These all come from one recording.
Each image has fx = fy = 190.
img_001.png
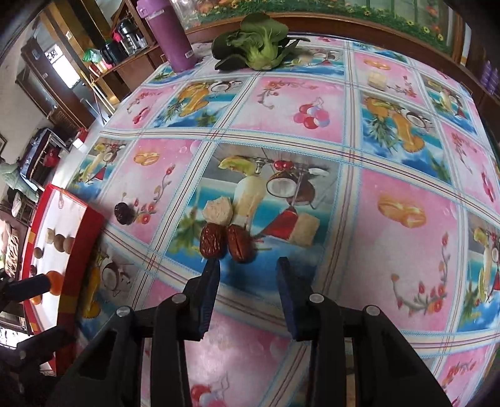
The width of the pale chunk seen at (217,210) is 1.0 inches.
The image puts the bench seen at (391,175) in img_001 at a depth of 5.5 inches.
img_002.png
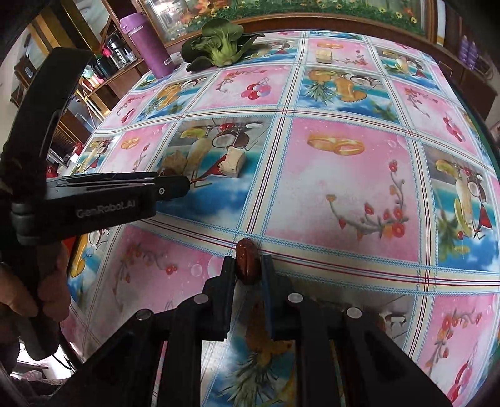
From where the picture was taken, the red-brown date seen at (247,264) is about 4.6 inches away.
